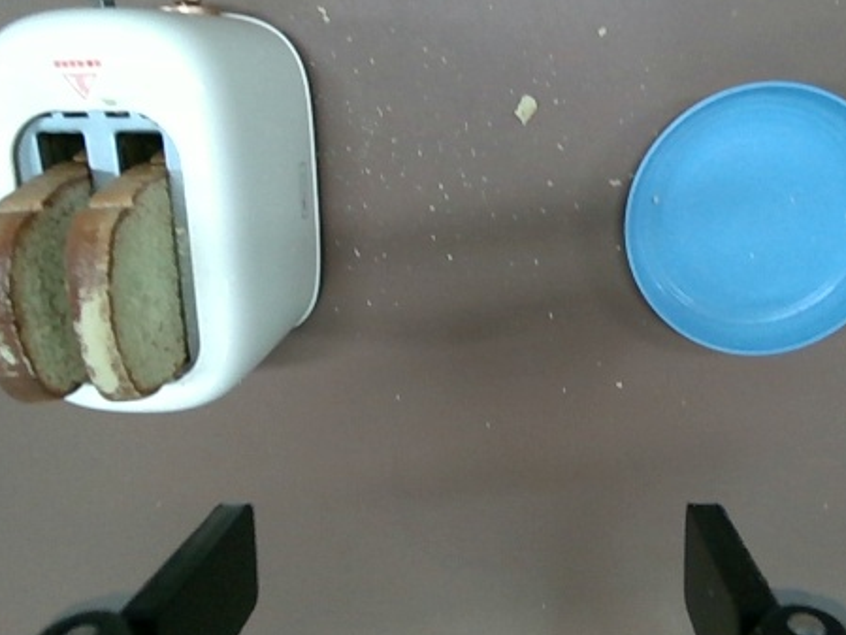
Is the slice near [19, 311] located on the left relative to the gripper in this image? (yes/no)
yes
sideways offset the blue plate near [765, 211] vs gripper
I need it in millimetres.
right by 191 millimetres
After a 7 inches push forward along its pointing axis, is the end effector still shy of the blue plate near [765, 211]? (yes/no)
yes
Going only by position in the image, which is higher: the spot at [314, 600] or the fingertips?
the fingertips
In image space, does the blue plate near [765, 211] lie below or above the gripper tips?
above
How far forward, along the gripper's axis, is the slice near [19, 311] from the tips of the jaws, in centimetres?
16.5 centimetres
